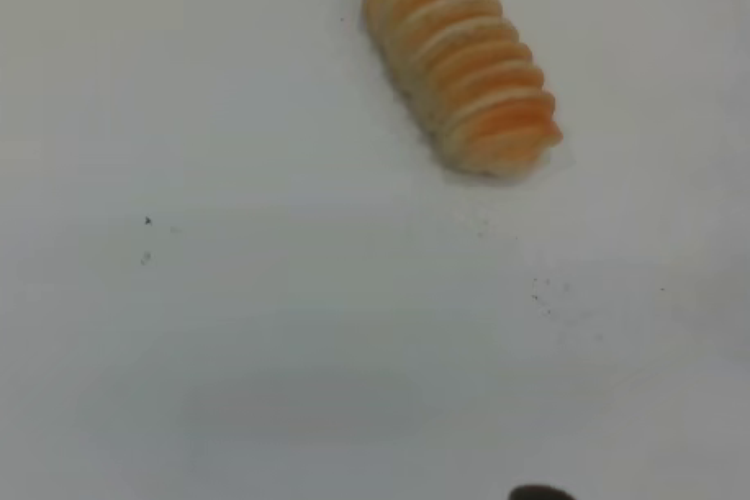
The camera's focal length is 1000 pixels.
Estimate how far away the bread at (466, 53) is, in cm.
48.4
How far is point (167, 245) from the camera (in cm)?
50.3
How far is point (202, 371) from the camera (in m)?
0.471
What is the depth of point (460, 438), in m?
0.452
